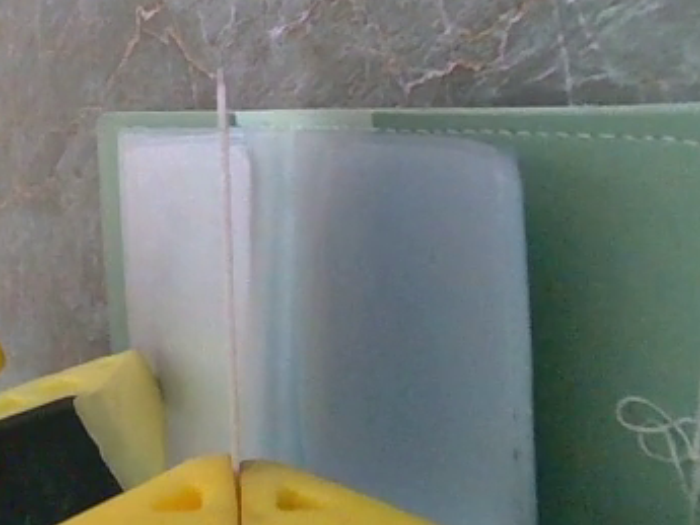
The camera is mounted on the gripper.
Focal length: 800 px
### Depth to the open card holder located at 640,307, please. Reply in plain English.
Estimated at 9.8 cm.

### Let me know the depth of pixel 510,266. Reply in plain English.
10.3 cm, roughly.

### closer one? pixel 615,110 / pixel 17,7
Reply in plain English.
The closer one is pixel 615,110.

### What's the front-to-back distance from pixel 246,515 to pixel 15,63, relative to the camera? Reply in plain English.
Looks like 21.5 cm.

### How far does the camera sit from pixel 575,513? Reply in plain English.
I'd estimate 10.7 cm.

### What's the as-the-crow-flies distance from pixel 575,513 to the open card holder located at 640,307? Reply in plain English.
Around 2.9 cm, point to point.

### Where along the depth axis is pixel 451,321, counting from the camera? Reply in plain English.
Looks like 10.7 cm.

### How far apart, point to point, are pixel 510,266 and pixel 15,63? Reply in plain English.
Just about 25.5 cm.

